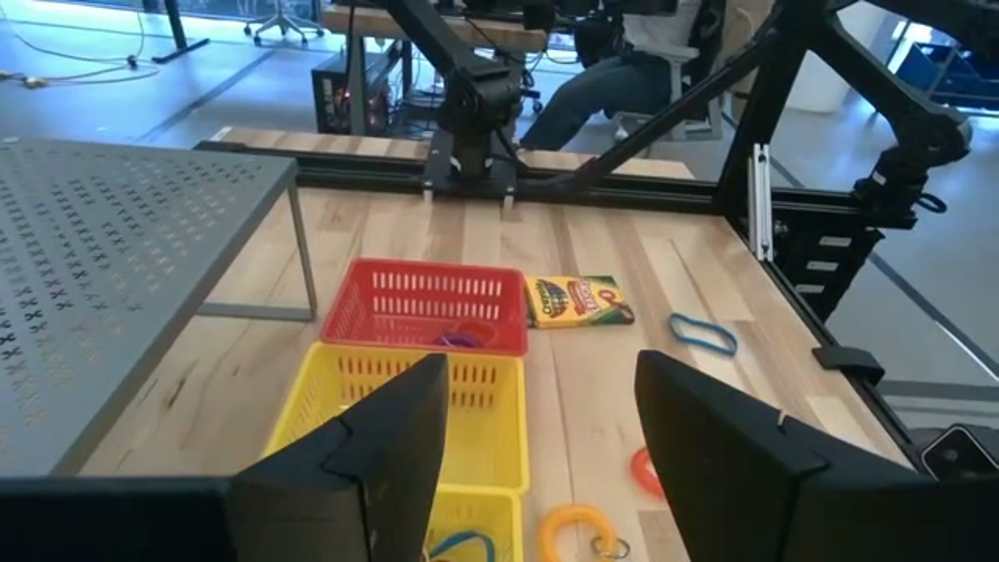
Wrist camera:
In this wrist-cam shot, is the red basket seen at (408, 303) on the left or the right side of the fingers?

Left.

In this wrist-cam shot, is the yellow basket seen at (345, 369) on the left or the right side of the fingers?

Left.

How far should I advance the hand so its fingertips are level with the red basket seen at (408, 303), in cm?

34.0 cm.

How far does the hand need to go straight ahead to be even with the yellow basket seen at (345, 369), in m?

0.232 m.

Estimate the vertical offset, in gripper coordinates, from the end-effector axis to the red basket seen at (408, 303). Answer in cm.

Down by 12.1 cm.

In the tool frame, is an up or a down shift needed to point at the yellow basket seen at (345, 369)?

Down.

